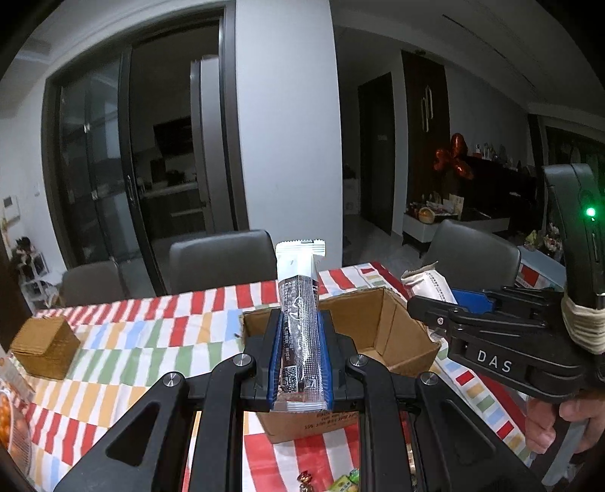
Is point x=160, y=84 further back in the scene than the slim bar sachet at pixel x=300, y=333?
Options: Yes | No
Yes

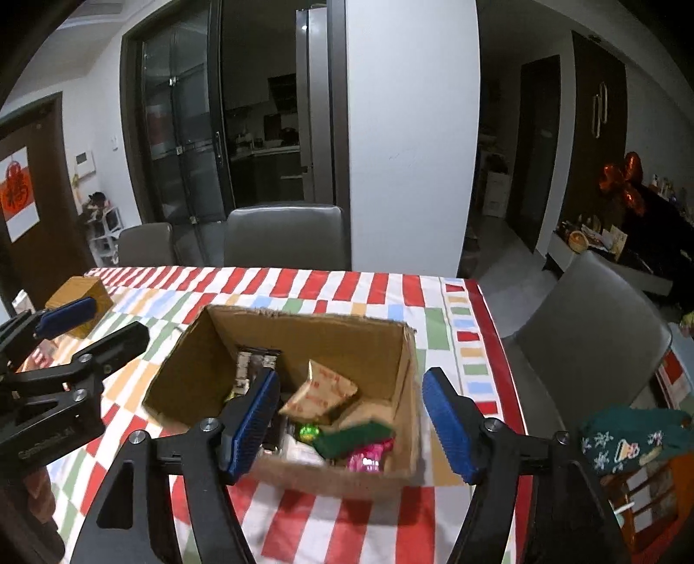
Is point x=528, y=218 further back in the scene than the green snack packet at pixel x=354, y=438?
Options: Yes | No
Yes

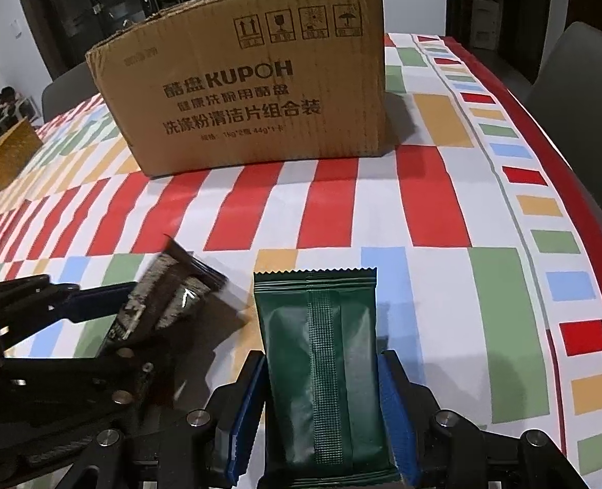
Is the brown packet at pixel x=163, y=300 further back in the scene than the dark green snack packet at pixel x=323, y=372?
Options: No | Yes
Yes

